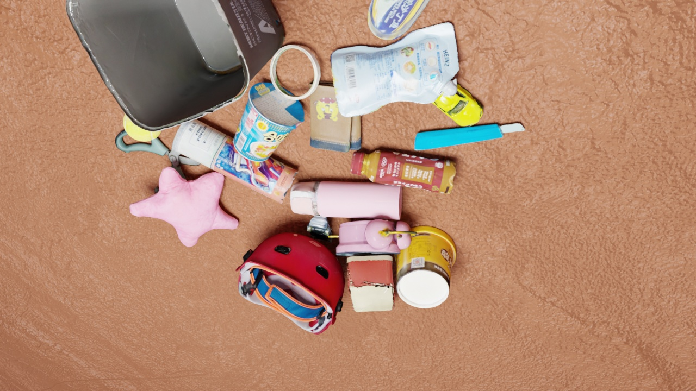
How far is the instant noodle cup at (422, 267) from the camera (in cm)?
92.7
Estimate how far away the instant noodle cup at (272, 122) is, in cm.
83.8
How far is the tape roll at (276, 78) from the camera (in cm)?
80.0
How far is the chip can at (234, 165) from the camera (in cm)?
89.4
